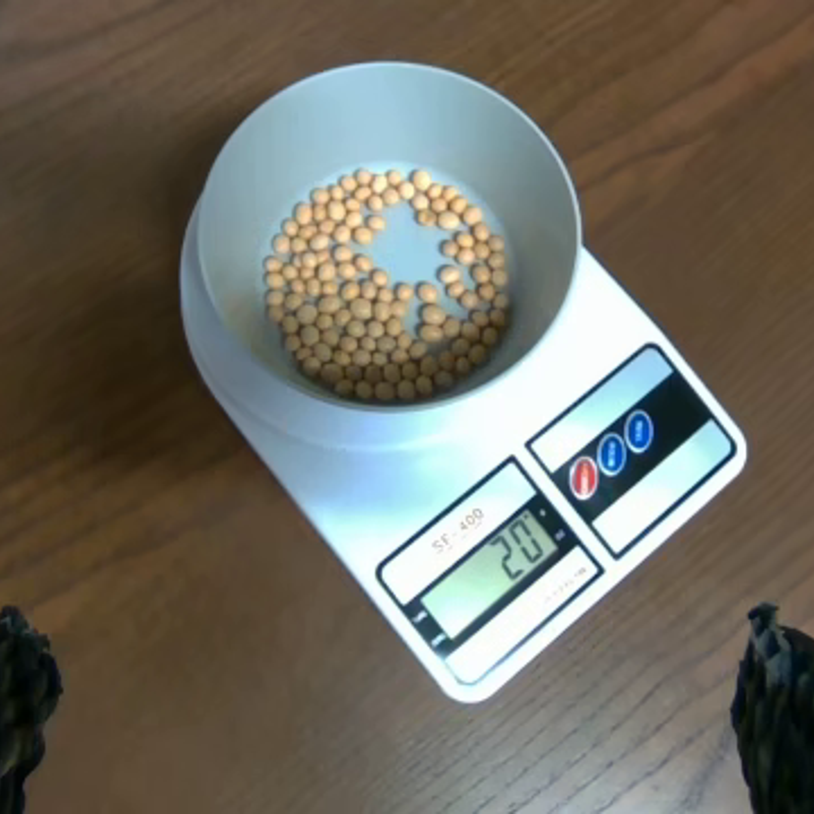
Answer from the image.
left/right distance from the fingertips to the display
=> 4.0 cm right, approximately.
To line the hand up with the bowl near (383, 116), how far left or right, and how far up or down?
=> Shift it 0.6 cm left and 5.1 cm up.
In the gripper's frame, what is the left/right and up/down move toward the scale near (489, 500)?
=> The gripper should go 3.3 cm right and 7.9 cm down.
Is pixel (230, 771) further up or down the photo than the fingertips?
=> Pixel (230, 771) is further down in the photo.
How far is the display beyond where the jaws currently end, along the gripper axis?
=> I'd say 14.8 cm.
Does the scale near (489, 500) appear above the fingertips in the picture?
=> Yes.
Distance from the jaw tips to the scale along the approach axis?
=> 15.9 cm or so.
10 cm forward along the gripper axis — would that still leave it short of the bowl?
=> Yes.
